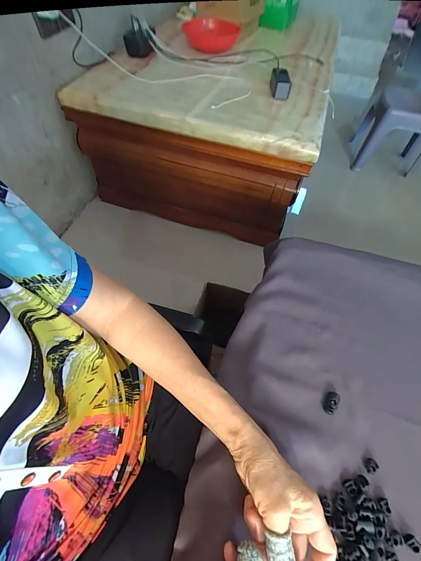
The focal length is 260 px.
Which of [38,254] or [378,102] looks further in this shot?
[378,102]

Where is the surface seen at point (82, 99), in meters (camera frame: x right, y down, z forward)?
(-0.454, -0.643, 0.908)

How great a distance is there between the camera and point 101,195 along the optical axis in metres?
1.328

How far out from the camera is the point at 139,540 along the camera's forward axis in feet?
1.001

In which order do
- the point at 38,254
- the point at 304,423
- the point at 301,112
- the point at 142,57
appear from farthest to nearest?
1. the point at 142,57
2. the point at 301,112
3. the point at 304,423
4. the point at 38,254

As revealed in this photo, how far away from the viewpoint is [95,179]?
1.251 metres

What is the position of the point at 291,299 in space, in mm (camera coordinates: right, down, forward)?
(134, 32, 420)

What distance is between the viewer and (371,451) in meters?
0.310

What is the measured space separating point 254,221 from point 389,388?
34.26 inches

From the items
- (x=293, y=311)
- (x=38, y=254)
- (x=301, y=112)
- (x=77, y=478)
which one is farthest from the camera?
(x=301, y=112)

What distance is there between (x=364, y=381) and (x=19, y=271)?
426mm

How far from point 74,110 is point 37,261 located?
1042mm

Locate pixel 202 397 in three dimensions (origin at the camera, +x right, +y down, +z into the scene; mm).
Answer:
(-9, 128, 280)

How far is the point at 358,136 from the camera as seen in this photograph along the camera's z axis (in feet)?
5.666

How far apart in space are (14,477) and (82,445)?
0.072 m

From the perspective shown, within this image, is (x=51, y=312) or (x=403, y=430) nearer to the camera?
(x=51, y=312)

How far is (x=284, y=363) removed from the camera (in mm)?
361

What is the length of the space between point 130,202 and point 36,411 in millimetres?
1218

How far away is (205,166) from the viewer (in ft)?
3.160

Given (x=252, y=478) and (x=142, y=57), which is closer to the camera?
(x=252, y=478)

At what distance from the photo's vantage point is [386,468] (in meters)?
0.303

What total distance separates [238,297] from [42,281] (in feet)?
2.103

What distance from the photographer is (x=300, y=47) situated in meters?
1.346
